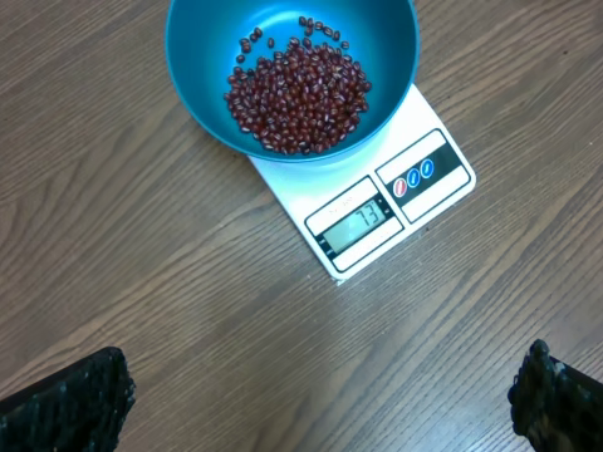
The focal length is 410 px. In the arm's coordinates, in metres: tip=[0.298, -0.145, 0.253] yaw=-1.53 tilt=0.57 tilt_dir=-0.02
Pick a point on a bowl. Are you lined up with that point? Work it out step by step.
Bowl: pixel (197, 57)
Where the gripper would land: (318, 299)
Gap right in the picture ≈ -0.092 m
Gap up in the picture ≈ 0.180 m
Picture right, in the arm's axes = (cos(yaw), sin(yaw)) = (cos(-1.53), sin(-1.53)) = (0.041, -0.999)
Picture up, in the arm's axes = (-sin(yaw), cos(yaw)) = (0.999, 0.041)
Move = gap right · picture right + gap up · picture up = -0.092 · (0.041, -0.999) + 0.180 · (0.999, 0.041) = (0.176, 0.099) m
New position = tip + move = (0.298, -0.145) + (0.176, 0.099) = (0.474, -0.046) m
Distance to move = √(0.176² + 0.099²) = 0.202 m
Lined up (within 0.02 m)? 0.202 ≥ 0.02, so no
